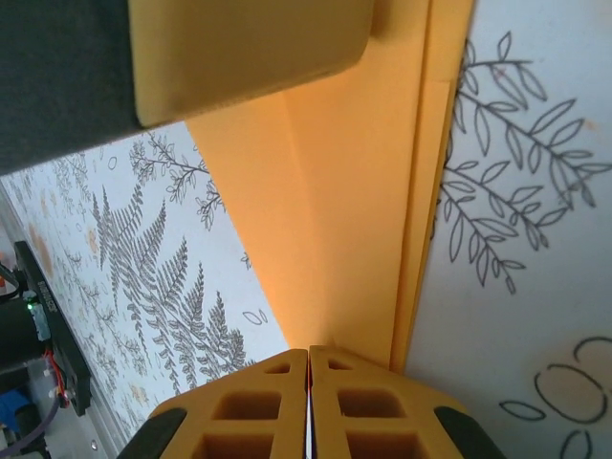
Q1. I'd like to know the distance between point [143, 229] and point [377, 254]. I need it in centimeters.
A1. 12.3cm.

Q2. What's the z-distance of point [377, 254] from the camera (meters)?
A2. 0.077m.

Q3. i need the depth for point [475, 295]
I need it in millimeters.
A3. 66mm.

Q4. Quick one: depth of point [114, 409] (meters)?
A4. 0.281m.

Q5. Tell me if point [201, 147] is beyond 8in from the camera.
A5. No.

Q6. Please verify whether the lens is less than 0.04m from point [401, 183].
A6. No.

